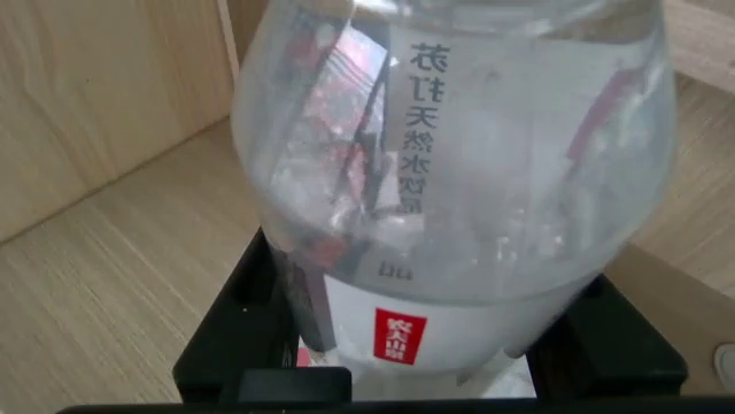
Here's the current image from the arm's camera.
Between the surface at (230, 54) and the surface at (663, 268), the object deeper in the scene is the surface at (230, 54).
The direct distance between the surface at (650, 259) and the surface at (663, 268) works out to 0.4 inches.
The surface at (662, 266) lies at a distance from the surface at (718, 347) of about 2.7 inches.
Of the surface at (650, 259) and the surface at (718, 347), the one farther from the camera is the surface at (650, 259).
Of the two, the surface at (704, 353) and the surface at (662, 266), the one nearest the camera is the surface at (704, 353).
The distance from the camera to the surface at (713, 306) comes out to 11.8 inches.
